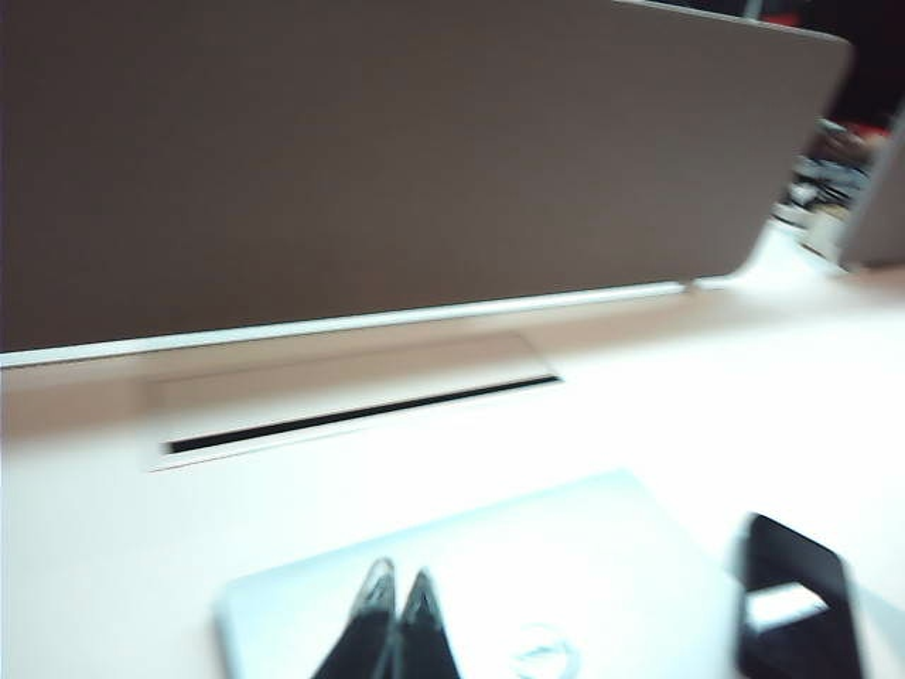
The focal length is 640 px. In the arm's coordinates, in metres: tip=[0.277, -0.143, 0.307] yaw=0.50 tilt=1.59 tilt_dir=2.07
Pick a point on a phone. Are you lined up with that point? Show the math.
Phone: at (801, 601)
Where the gripper would land if it went straight down: below the picture
Error right in the picture ≈ 0.273 m
Error up in the picture ≈ 0.238 m
Picture right, in the arm's axes = (cos(yaw), sin(yaw)) = (cos(0.50), sin(0.50)) = (0.878, 0.479)
Picture up, in the arm's axes = (-sin(yaw), cos(yaw)) = (-0.479, 0.878)
Move = error right * picture right + error up * picture up = 0.273 * (0.878, 0.479) + 0.238 * (-0.479, 0.878) = (0.126, 0.340) m
New position = tip + move = (0.277, -0.143) + (0.126, 0.340) = (0.403, 0.197) m
Distance to move = sqrt(0.126^2 + 0.340^2) = 0.363 m
Lined up (within 0.02 m)? 0.363 >= 0.02, so no
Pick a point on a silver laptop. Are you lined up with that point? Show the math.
Silver laptop: at (494, 594)
Where the gripper would land if it went straight down: below the picture
Error right in the picture ≈ 0.061 m
Error up in the picture ≈ 0.218 m
Picture right, in the arm's axes = (cos(yaw), sin(yaw)) = (cos(0.50), sin(0.50)) = (0.878, 0.479)
Picture up, in the arm's axes = (-sin(yaw), cos(yaw)) = (-0.479, 0.878)
Move = error right * picture right + error up * picture up = 0.061 * (0.878, 0.479) + 0.218 * (-0.479, 0.878) = (-0.051, 0.221) m
New position = tip + move = (0.277, -0.143) + (-0.051, 0.221) = (0.226, 0.078) m
Distance to move = sqrt((-0.051)^2 + 0.221^2) = 0.227 m
Lined up (within 0.02 m)? 0.227 >= 0.02, so no
